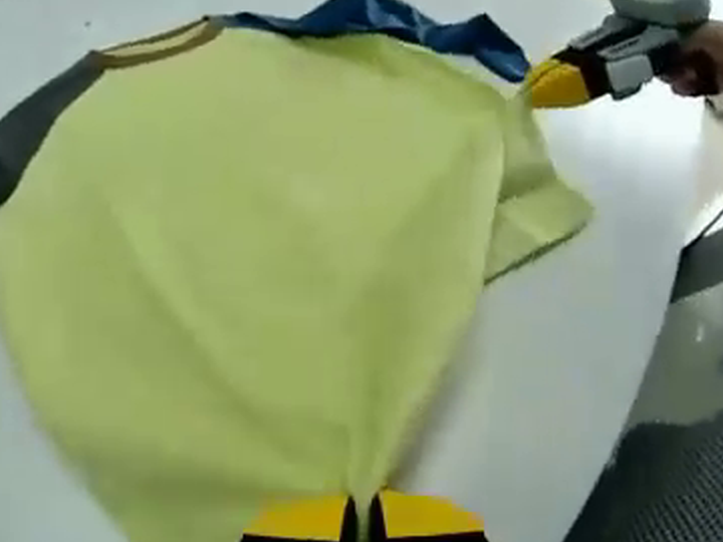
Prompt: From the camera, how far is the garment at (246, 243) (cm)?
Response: roughly 19.3 cm

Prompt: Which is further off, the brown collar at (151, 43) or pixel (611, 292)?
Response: the brown collar at (151, 43)

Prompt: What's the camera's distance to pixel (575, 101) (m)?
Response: roughly 0.252 m

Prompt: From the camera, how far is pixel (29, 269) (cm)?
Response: roughly 16.3 cm

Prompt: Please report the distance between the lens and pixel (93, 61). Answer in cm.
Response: roughly 28.0 cm

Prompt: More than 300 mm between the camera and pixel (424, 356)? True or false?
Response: false

